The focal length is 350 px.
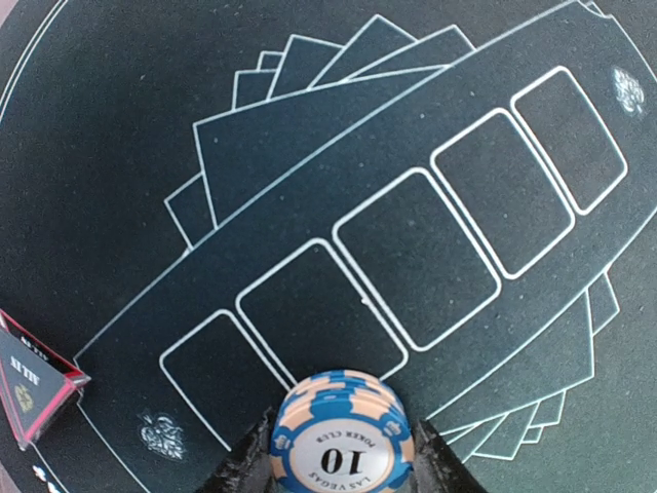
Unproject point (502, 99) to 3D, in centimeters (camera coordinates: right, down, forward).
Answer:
(5.3, -5.1, 9.5)

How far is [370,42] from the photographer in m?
0.10

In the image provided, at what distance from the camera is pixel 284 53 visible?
96 millimetres

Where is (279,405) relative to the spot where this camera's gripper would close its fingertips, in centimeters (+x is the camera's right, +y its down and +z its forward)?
(-1.9, -0.7, 0.7)

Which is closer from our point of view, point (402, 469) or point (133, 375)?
point (402, 469)

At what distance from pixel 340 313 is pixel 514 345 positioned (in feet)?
0.19

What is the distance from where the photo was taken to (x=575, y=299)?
0.10m

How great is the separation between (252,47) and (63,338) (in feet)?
0.41

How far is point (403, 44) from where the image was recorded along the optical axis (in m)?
0.10

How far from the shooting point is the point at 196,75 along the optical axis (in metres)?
0.10

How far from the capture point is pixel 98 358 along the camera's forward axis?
101 mm

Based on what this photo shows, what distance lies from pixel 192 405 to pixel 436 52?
0.14m

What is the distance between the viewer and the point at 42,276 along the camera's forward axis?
10.1 cm

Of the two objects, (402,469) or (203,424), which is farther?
(203,424)

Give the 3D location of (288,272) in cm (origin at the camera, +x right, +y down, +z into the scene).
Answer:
(-1.4, 0.5, 9.8)

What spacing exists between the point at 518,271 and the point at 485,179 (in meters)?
0.03

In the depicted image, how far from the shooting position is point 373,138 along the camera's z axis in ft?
0.32

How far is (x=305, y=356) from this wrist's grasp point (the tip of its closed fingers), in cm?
2.6

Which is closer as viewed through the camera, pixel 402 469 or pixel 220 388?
pixel 402 469

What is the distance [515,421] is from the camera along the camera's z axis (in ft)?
0.32

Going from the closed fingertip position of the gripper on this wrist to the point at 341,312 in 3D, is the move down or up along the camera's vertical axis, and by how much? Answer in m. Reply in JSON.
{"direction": "up", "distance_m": 0.037}

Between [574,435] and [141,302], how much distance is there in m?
0.16

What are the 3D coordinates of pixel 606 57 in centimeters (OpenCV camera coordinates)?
(10.6, -7.9, 9.2)

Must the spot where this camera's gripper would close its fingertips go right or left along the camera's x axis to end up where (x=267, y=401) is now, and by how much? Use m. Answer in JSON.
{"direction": "left", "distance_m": 0.023}

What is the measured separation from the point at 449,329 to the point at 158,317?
9.1 centimetres
